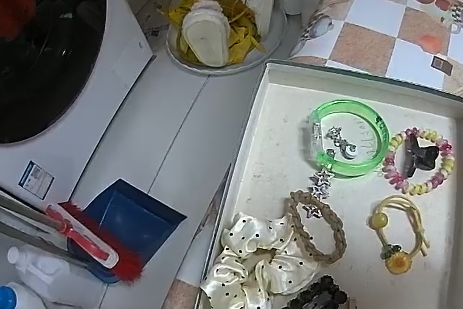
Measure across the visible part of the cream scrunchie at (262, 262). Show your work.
Real span ≈ 6.2 cm
Opposite edges: (221, 236), (276, 294)
Apparent span = sqrt((276 - 221)^2 + (294 - 236)^2) = 80 px
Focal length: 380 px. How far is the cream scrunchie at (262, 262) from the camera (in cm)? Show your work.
Depth = focal length * real span / apparent span = 380 * 6.2 / 80 = 29.4 cm
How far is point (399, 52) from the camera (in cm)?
38.5
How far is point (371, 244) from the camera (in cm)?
31.3
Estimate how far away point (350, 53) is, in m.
0.386
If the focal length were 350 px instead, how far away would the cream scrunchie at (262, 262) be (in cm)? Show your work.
Depth = focal length * real span / apparent span = 350 * 6.2 / 80 = 27.1 cm
